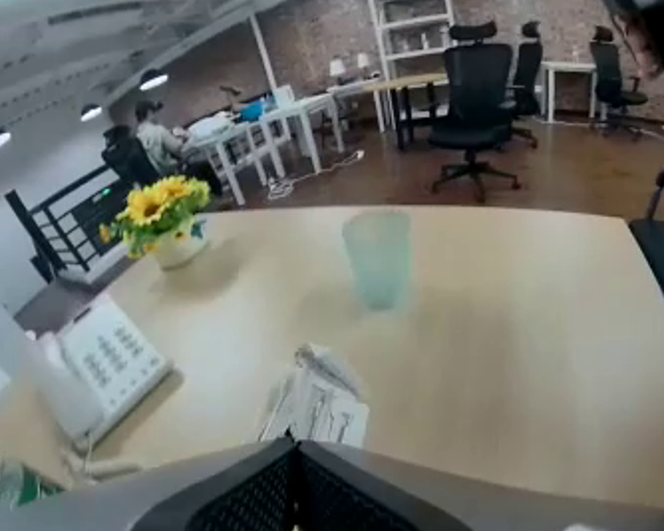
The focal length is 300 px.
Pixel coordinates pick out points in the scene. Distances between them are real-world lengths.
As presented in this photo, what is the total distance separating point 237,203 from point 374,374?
3.154 meters

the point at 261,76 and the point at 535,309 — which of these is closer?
the point at 535,309

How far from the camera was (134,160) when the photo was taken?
81.72 inches

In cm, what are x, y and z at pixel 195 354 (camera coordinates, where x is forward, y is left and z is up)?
(37.5, 18.8, -12.3)

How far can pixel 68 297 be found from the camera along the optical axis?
9.013 ft

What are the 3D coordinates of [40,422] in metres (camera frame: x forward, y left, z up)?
(0.290, 0.438, -0.230)

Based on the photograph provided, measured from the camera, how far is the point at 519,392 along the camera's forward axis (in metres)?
0.251

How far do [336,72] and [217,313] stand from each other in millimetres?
4719

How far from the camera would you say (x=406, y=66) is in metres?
3.943

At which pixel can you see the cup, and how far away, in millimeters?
(376, 259), 350 millimeters

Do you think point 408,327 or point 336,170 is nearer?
point 408,327

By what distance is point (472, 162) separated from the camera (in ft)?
7.384

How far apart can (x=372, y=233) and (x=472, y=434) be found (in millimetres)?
236

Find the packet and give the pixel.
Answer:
(317, 394)

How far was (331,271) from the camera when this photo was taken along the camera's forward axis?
1.540 ft

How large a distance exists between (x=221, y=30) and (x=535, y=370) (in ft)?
20.304

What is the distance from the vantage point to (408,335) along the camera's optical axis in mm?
338

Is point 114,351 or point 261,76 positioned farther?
point 261,76

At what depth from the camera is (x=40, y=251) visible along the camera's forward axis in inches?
110.63
